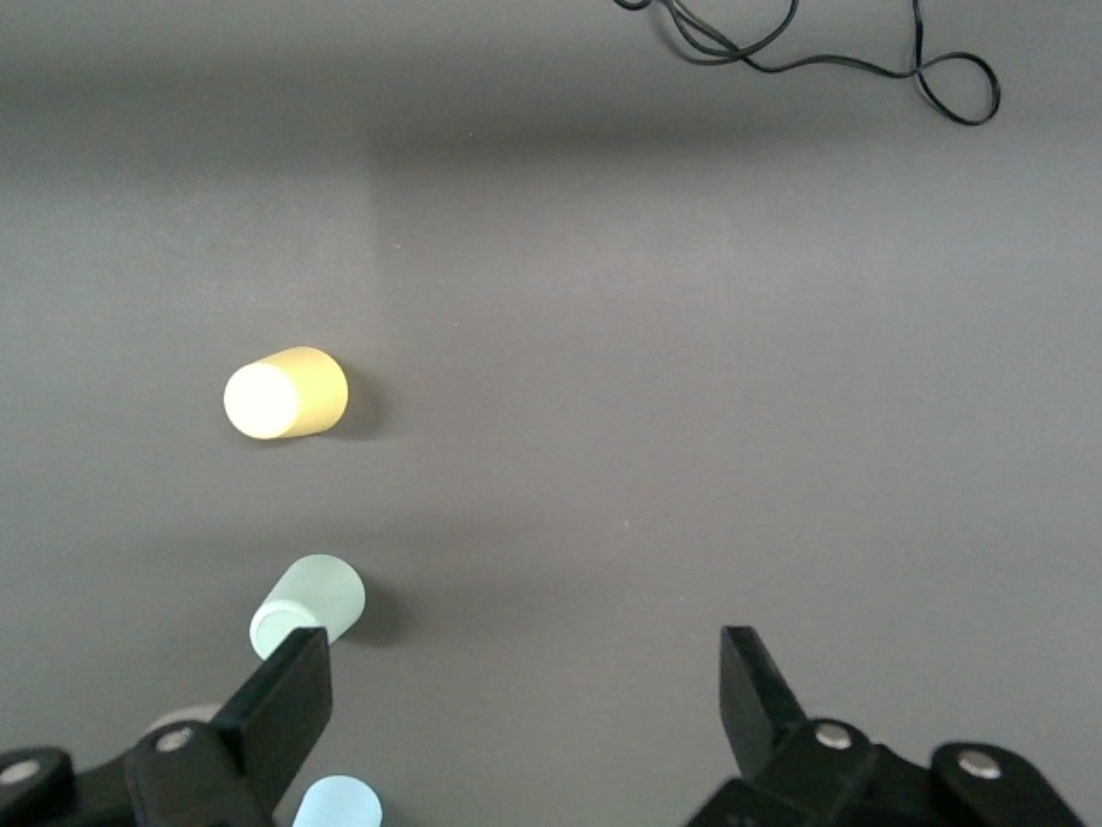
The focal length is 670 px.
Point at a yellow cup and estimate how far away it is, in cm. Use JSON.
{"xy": [288, 395], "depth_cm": 49.0}
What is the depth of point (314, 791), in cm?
61.5
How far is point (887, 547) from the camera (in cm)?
59.7
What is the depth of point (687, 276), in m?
0.565
